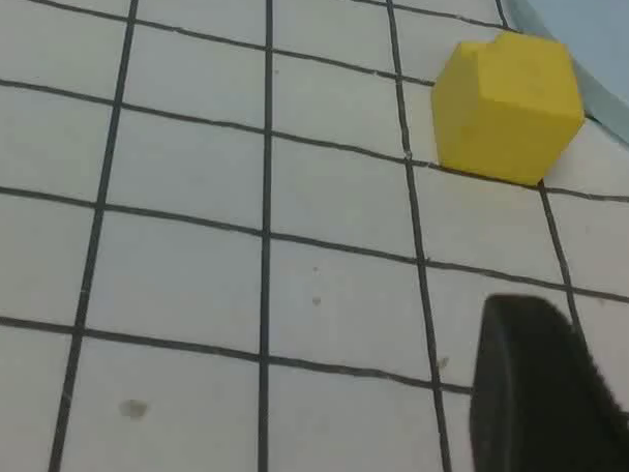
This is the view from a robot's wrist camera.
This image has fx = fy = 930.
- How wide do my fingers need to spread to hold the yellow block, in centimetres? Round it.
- Just about 5 centimeters.
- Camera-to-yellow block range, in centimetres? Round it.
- Estimated at 29 centimeters.
